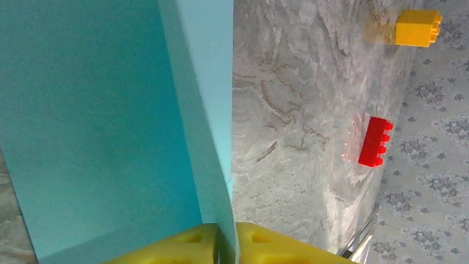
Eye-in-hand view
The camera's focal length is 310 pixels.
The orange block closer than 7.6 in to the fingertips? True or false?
false
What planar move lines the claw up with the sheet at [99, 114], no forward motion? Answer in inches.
left 1.6 in and up 1.3 in
